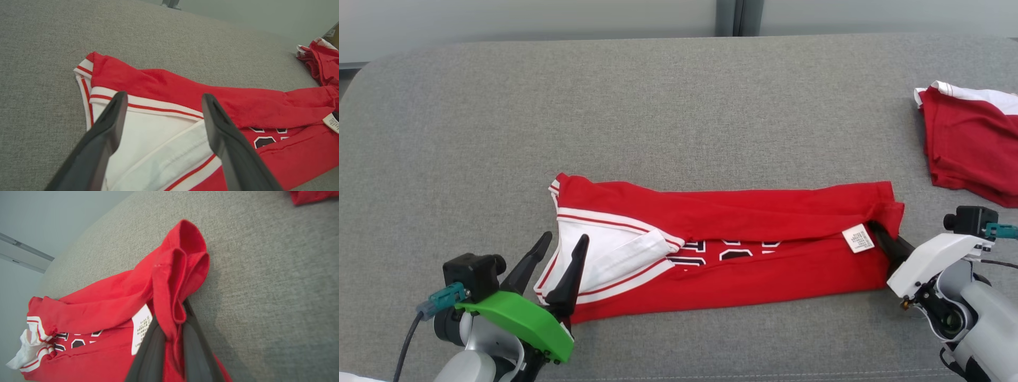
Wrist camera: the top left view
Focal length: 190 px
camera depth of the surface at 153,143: 7.1 in
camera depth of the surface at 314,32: 38.4 in
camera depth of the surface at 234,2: 29.1 in
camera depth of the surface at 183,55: 11.3 in
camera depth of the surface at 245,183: 2.6 in
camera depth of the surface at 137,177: 5.9 in
